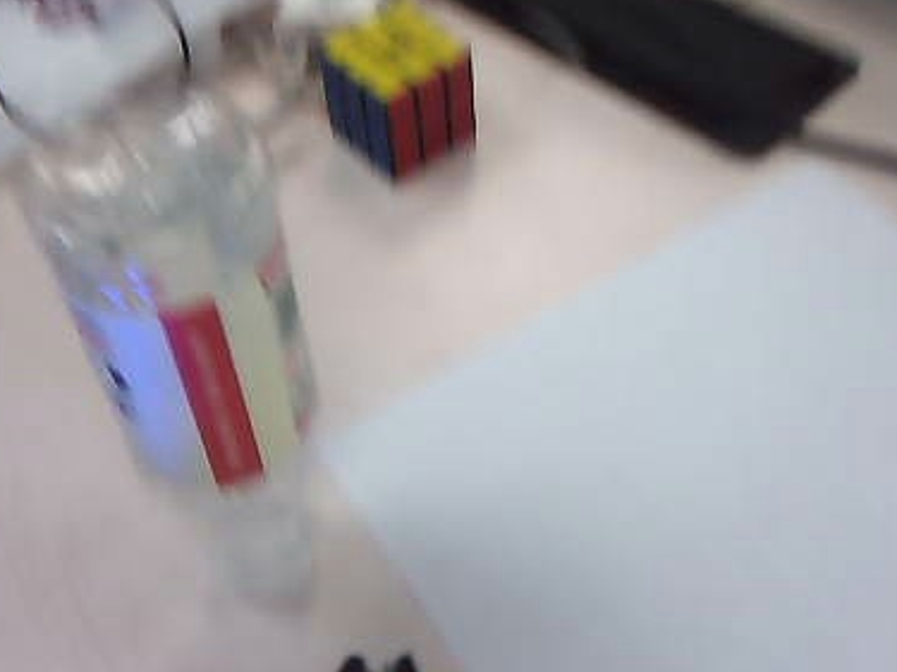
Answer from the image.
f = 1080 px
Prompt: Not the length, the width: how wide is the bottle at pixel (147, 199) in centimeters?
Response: 5.8 cm

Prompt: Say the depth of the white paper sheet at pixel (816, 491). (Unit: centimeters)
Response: 44.2 cm

